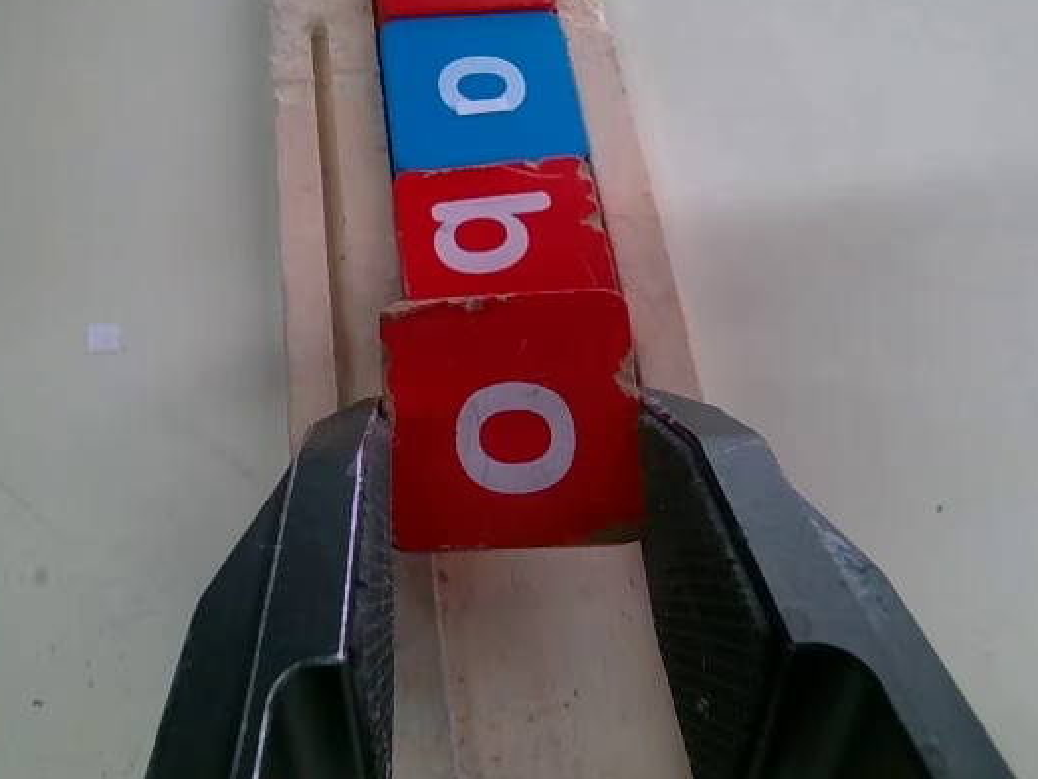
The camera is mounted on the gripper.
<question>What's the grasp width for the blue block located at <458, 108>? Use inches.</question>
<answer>1.2</answer>
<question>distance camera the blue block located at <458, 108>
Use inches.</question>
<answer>5.0</answer>
